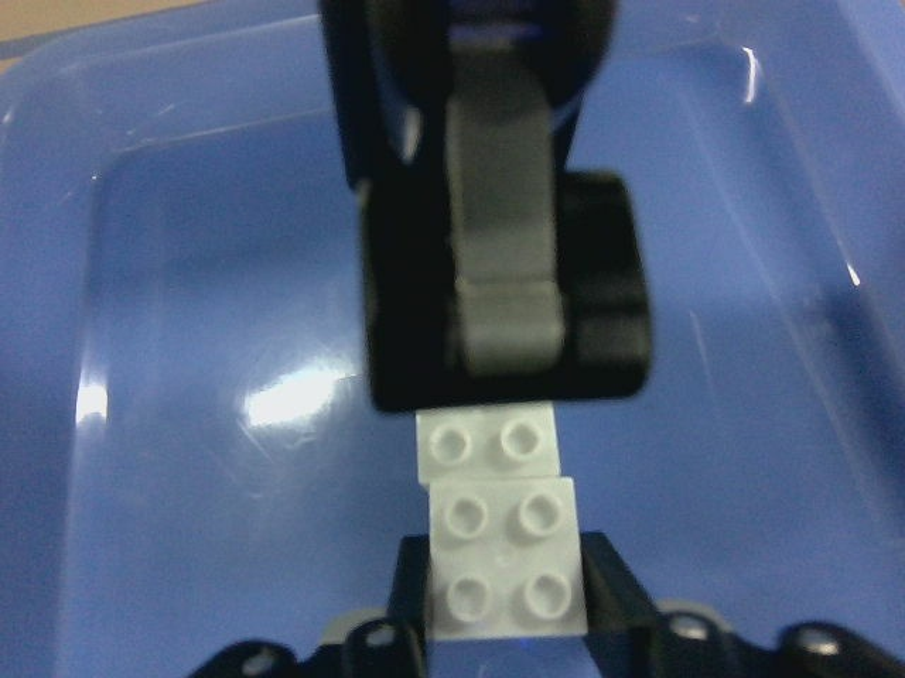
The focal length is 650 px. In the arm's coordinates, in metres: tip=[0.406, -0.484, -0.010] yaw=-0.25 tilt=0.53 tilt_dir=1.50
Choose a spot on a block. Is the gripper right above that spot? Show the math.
Block: at (504, 536)
Going straight down, the gripper lands at: (505, 580)
Error right in the picture ≈ 0.001 m
Error up in the picture ≈ 0.008 m
Picture right, in the arm's axes = (cos(yaw), sin(yaw)) = (cos(-0.25), sin(-0.25)) = (0.969, -0.247)
Picture up, in the arm's axes = (-sin(yaw), cos(yaw)) = (0.247, 0.969)
Move = error right · picture right + error up · picture up = 0.001 · (0.969, -0.247) + 0.008 · (0.247, 0.969) = (0.003, 0.008) m
New position = tip + move = (0.406, -0.484) + (0.003, 0.008) = (0.409, -0.476) m
Length of the move = √(0.003² + 0.008²) = 0.009 m
Lined up (within 0.02 m)? 0.009 < 0.02, so yes
